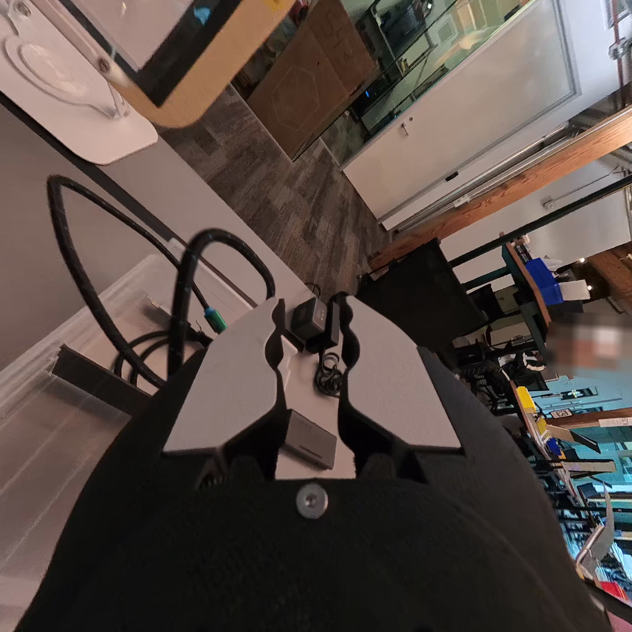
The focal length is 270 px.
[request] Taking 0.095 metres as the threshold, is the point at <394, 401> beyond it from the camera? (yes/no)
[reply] No.
